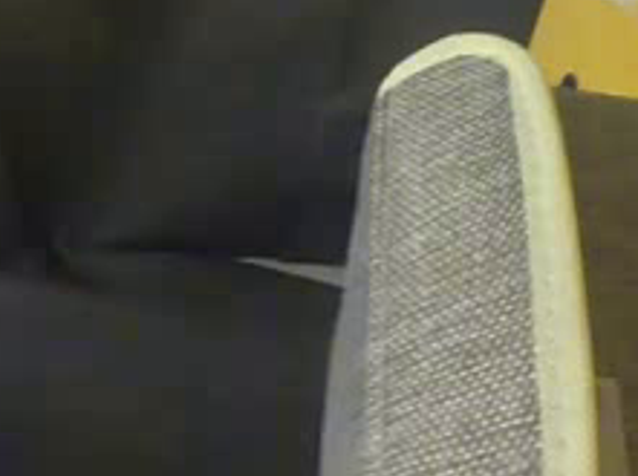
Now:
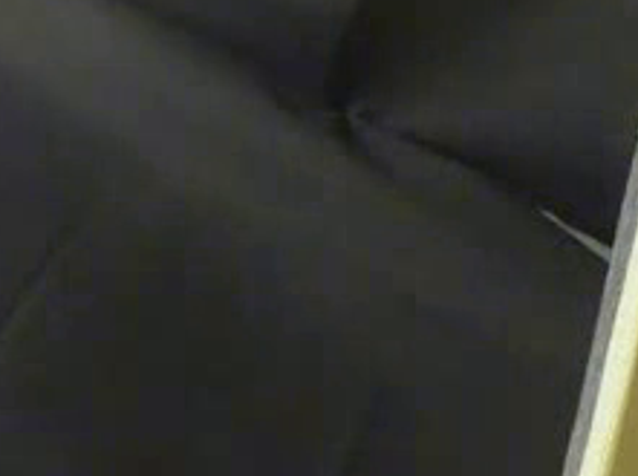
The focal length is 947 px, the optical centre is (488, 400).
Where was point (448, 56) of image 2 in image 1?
[98, 164]
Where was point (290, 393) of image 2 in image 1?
out of view
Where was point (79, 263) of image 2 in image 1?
out of view
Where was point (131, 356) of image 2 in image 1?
out of view
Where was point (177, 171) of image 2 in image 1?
out of view
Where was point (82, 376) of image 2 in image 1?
out of view
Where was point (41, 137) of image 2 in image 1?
out of view
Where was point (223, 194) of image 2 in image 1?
out of view
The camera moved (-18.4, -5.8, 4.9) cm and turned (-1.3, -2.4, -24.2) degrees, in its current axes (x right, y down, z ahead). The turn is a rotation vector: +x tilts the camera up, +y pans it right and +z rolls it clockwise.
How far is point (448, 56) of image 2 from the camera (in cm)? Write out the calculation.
In image 1: (98, 164)
Lens distortion: too large to triangulate
Estimated depth ≈ 90.8 cm
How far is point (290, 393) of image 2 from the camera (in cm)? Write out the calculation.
In image 1: out of view, so can't triangulate
Estimated depth ≈ 82.9 cm
